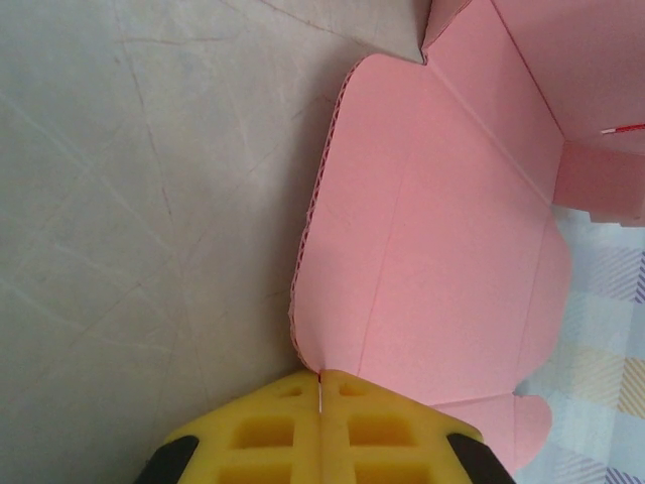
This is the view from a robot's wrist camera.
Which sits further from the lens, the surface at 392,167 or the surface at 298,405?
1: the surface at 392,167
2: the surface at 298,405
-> 1
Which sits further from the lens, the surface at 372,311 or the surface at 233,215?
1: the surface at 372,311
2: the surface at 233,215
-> 1
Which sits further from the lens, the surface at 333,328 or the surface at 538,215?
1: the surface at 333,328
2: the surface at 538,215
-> 2
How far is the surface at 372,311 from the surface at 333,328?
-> 1.6cm
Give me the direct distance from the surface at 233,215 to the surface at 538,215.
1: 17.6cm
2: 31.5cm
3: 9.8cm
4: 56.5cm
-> 1
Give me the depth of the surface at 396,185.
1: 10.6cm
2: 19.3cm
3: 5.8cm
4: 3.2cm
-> 1
